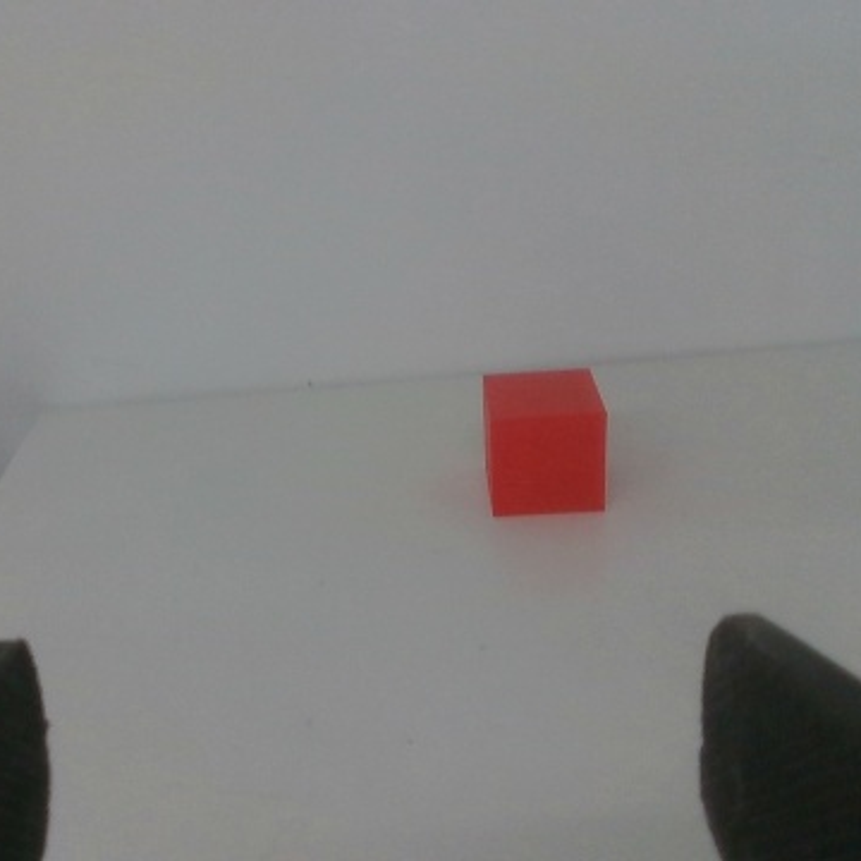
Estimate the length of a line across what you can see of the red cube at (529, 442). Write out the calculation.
True span ≈ 5.4 cm
Endpoints: (486, 445), (603, 439)
Span in the image = sqrt((603 - 486)^2 + (445 - 439)^2) = 117 px
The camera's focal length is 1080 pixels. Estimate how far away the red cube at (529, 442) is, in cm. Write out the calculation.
Depth = focal length * true span / span in the image = 1080 * 5.4 / 117 = 49.8 cm
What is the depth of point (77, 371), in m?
0.677
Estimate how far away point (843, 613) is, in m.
0.422
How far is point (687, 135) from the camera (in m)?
0.615
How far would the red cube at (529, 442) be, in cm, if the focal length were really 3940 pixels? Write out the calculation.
Depth = focal length * true span / span in the image = 3940 * 5.4 / 117 = 181.8 cm
